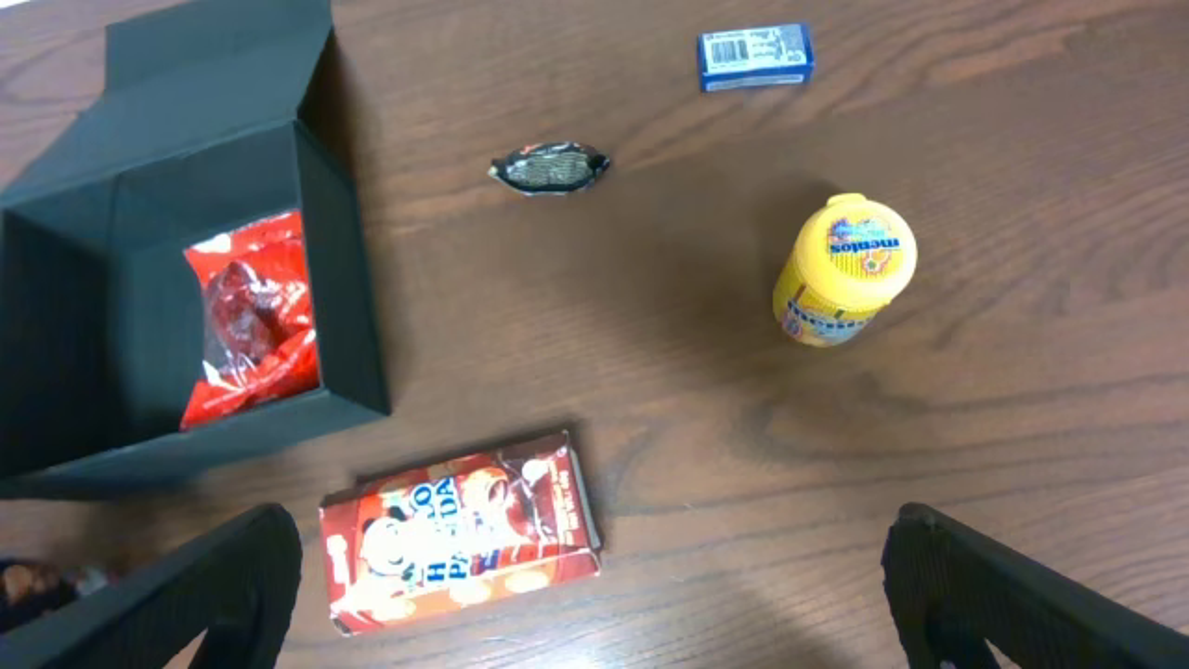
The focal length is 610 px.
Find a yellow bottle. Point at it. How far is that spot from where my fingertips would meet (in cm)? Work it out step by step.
Where the fingertips would meet: at (587, 553), depth ≈ 9.5 cm
Yellow bottle: at (851, 261), depth ≈ 29.0 cm
Forward = object depth - fingertip depth = 29.0 - 9.5 = 19.5 cm
Right of the fingertips ≈ 12.7 cm
Down from the fingertips ≈ -6.9 cm
Straight-line distance = sqrt(forward^2 + right^2 + down^2) = sqrt(19.5^2 + 12.7^2 + (-6.9)^2) = 24.3 cm
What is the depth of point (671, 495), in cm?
35.3
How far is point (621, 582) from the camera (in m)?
0.34
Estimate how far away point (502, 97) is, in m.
0.46
